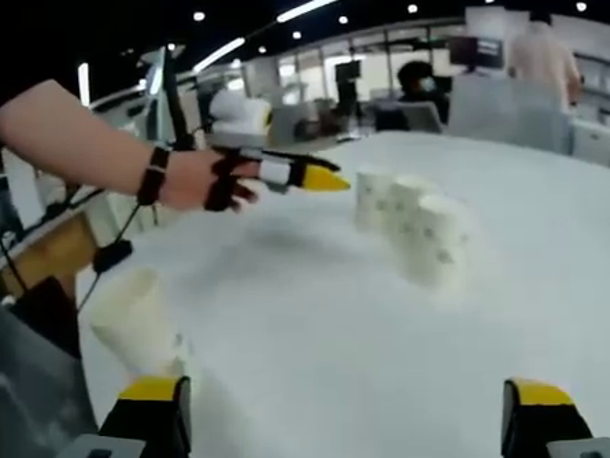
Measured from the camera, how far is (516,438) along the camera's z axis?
0.172ft

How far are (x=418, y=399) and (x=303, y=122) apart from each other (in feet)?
18.38

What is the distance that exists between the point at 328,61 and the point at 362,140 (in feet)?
17.15

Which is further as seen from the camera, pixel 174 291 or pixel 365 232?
pixel 365 232

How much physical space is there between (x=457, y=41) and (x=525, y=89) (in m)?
2.05

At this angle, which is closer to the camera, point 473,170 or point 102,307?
point 102,307

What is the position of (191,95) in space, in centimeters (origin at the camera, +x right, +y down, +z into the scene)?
(-240.8, -277.4, 526.8)

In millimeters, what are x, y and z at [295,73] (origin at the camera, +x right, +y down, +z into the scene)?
(-285, -3235, 5453)

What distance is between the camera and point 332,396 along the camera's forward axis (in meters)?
0.19

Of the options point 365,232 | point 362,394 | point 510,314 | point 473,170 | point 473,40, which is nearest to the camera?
point 362,394

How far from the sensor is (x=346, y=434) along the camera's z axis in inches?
6.13

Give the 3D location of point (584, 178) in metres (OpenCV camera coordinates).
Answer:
(0.691, -0.152, 0.472)

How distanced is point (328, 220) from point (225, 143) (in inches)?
7.93

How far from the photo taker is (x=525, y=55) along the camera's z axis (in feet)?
4.71

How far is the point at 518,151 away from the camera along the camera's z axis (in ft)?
2.36

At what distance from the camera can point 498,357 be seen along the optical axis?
6.90 inches

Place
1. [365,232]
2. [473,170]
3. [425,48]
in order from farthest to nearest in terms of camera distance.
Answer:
[425,48], [473,170], [365,232]

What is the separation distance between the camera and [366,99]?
5.20 m

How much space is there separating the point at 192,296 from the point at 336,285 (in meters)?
0.18

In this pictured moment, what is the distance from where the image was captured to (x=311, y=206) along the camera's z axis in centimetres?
52.0

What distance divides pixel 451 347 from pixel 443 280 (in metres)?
0.08

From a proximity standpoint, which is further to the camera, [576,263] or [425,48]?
[425,48]

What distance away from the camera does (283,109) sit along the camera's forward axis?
206.77 inches
